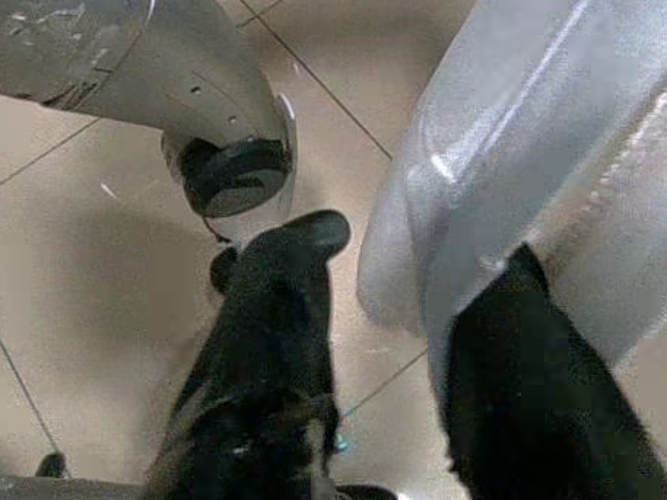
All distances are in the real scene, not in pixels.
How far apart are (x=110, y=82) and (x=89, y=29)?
35 millimetres

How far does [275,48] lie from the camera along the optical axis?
0.84m

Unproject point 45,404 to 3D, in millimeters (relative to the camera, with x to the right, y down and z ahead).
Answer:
(-357, 192, 744)

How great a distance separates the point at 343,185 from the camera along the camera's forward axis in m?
0.77

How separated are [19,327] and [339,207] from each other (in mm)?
447

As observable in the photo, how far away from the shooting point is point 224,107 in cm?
35.1

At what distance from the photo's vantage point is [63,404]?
2.431 feet

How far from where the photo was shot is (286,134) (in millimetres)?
447

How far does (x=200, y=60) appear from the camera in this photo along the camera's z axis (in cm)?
30.6

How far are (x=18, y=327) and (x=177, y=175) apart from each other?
1.618 ft

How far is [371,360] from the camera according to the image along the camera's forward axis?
27.59 inches

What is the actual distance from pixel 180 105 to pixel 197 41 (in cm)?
4.0

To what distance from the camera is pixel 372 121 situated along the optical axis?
0.79m

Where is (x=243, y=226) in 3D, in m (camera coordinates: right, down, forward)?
(-0.071, -0.019, 0.465)

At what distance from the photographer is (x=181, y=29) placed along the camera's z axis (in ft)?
0.93

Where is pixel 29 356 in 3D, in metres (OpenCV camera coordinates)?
(-0.389, 0.136, 0.764)
